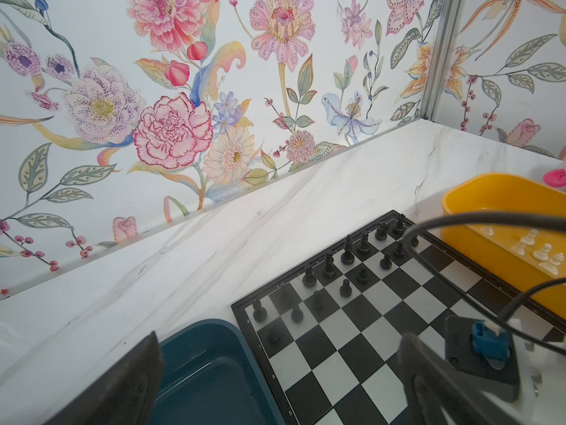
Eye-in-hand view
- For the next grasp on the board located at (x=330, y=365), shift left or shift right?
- right
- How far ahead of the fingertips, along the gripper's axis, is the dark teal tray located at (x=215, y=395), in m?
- 0.097 m
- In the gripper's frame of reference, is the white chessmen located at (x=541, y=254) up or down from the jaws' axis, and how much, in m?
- down 0.119 m
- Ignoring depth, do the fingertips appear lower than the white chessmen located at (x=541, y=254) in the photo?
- yep
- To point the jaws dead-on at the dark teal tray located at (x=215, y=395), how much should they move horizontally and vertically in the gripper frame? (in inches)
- left 2.8 in and down 8.3 in
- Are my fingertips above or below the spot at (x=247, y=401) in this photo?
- above
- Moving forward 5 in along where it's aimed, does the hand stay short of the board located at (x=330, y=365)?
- nope
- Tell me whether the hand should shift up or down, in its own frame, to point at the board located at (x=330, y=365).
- down
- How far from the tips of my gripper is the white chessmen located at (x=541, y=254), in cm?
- 44.8 cm
